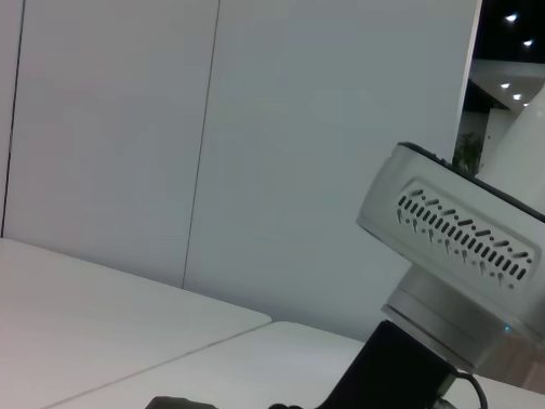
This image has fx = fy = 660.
Distance of point 162,55 from the lens?
1. 536 mm 2. 1056 mm
=> 2. 1056 mm
Can you see whether point 309,334 or point 150,155 is farther from the camera?
1. point 309,334 2. point 150,155
=> 2. point 150,155
distance camera point 404,405
1. 348 mm 2. 611 mm
=> 1. 348 mm
Is it point 38,287 or point 239,356 that's closer to the camera?
1. point 38,287 2. point 239,356
=> 2. point 239,356
what is distance of point 163,330 to the camera
1. 826 mm 2. 378 mm
=> 1. 826 mm
Checking: how far is point 163,330 from point 404,405?
1. 753 mm 2. 523 mm
=> 2. 523 mm
